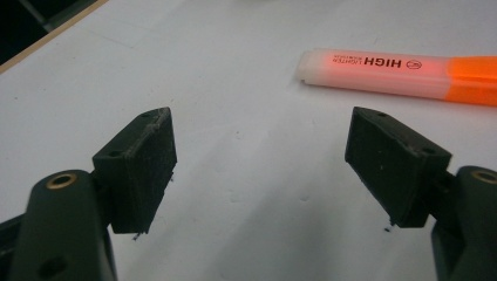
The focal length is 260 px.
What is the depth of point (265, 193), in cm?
13.1
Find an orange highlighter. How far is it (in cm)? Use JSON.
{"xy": [454, 79], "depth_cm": 12.8}
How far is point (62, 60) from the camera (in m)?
0.284
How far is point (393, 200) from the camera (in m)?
0.082
